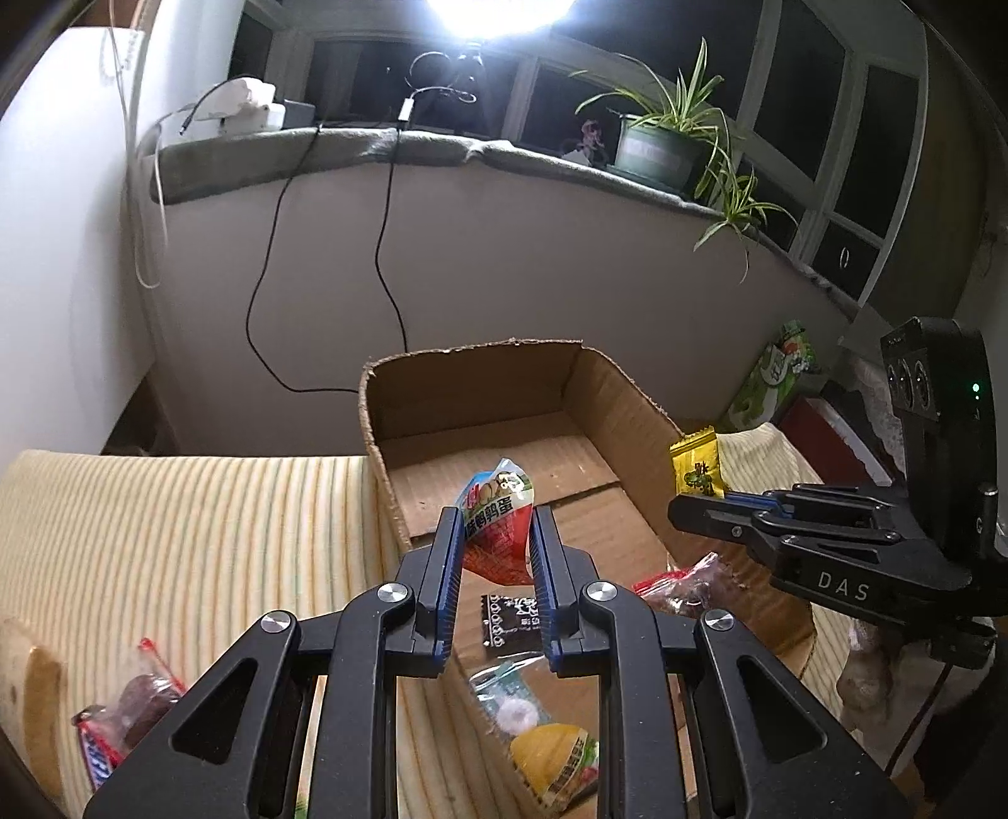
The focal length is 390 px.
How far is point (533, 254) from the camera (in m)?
0.484
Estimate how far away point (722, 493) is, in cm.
15.9
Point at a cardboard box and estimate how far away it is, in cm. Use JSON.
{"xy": [554, 407], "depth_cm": 30.3}
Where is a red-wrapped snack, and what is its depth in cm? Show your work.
Pixel: (495, 504)
Opposite edges: (494, 470), (494, 582)
Span in the image = 582 - 470 = 112 px
True span ≈ 3.6 cm
Distance from the camera = focal length × true span / span in the image = 390 × 3.6 / 112 = 12.5 cm
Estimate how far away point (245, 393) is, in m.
0.492
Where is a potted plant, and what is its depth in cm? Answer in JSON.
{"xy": [666, 143], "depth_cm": 43.5}
